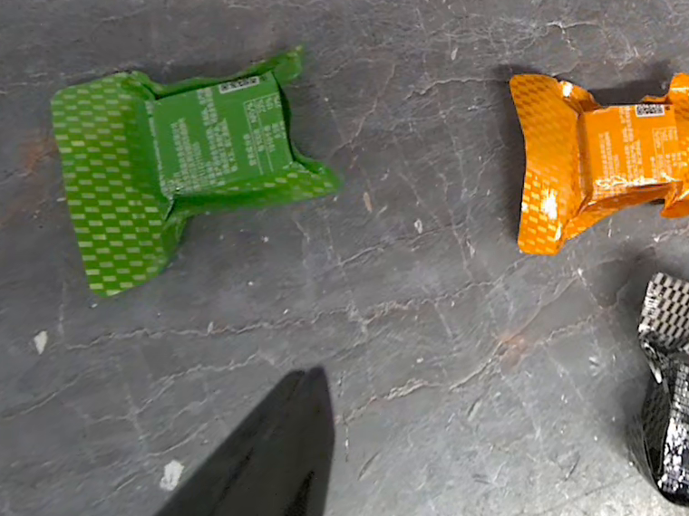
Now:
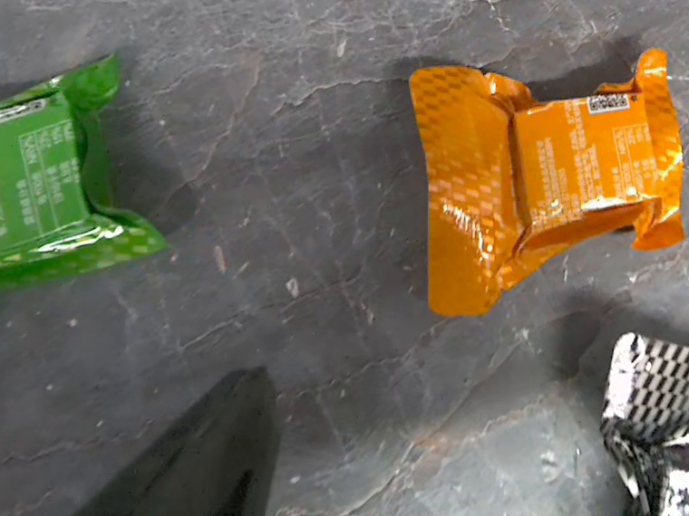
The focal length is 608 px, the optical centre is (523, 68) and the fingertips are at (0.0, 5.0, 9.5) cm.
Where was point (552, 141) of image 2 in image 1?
[610, 134]
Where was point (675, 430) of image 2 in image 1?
[685, 343]
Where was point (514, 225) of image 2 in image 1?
[579, 193]
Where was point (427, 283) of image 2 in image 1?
[518, 231]
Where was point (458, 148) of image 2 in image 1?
[542, 135]
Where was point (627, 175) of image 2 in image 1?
[661, 163]
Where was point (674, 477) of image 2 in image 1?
[684, 373]
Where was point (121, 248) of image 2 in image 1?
[305, 188]
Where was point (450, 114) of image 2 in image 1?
[538, 109]
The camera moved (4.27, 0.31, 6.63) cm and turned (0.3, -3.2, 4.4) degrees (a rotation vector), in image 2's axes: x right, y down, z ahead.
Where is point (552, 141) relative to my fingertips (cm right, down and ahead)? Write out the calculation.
Same point in image 1: (610, 134)
Lens distortion: small
Corrected for the turn = (610, 134) rotated by (-0.3, 3.2, -4.4) degrees = (650, 130)
Disparity in x = 650 - 552 = 98 px
Pixels from centre = 650 - 523 = 127 px
Depth = (focal length * move right - pixels from centre * move ahead) / disparity = (608 * 4.27 - 127 * 6.63) / 98 = (2596.16 - 842.01) / 98 = 1754.15 / 98 = 17.9 cm
Right of the camera: about 0.9 cm
Down from the camera: about 2.0 cm
Offset = (right, down, depth) - fingertips = (0.9, 2.0, 17.9) - (0.0, 5.0, 9.5) = (0.9, -3.0, 8.4) cm
If I closed now, would that point be between the fingertips? no
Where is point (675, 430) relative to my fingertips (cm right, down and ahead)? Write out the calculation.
Same point in image 1: (685, 343)
Lens distortion: small
Corrected for the turn = (685, 343) rotated by (-0.3, 3.2, -4.4) degrees = (744, 337)
Disparity in y = 337 - 430 = -93 px
Pixels from centre = 337 - 68 = 269 px
Depth = (focal length * move down - pixels from centre * move ahead) / disparity = (608 * 0.31 - 269 * 6.63) / (-93) = (188.48 - 1783.47) / (-93) = -1594.99 / (-93) = 17.2 cm
Right of the camera: about 4.3 cm
Down from the camera: about 9.7 cm
Offset = (right, down, depth) - fingertips = (4.3, 9.7, 17.2) - (0.0, 5.0, 9.5) = (4.3, 4.7, 7.7) cm
If I closed now, would that point be between the fingertips? no
